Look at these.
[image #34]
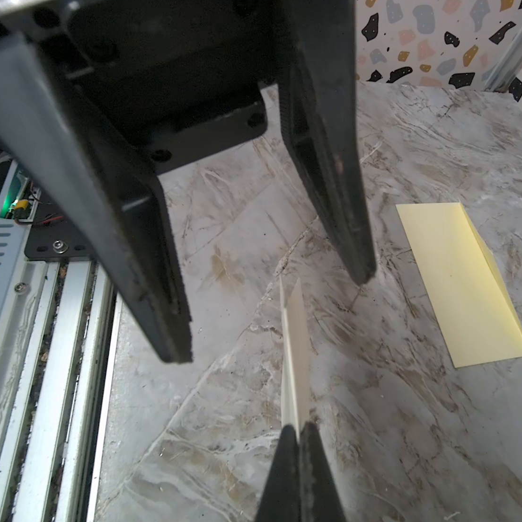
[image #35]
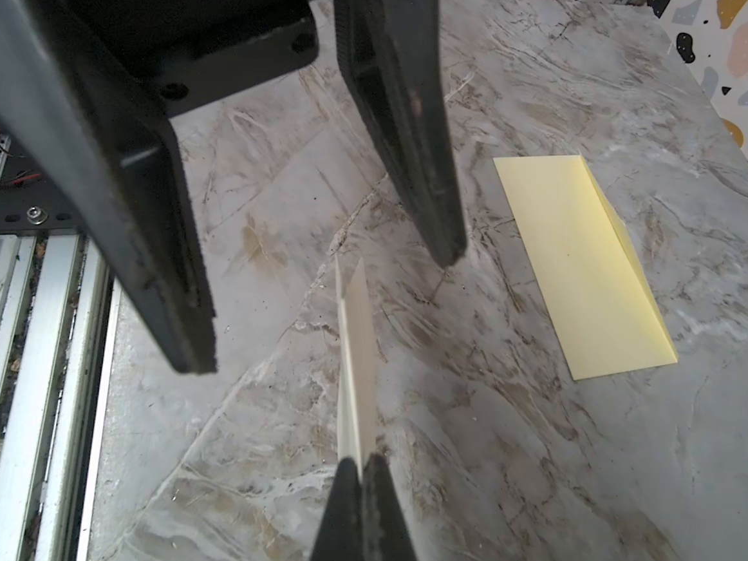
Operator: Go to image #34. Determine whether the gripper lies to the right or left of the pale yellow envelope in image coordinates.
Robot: left
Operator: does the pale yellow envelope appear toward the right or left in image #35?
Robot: right
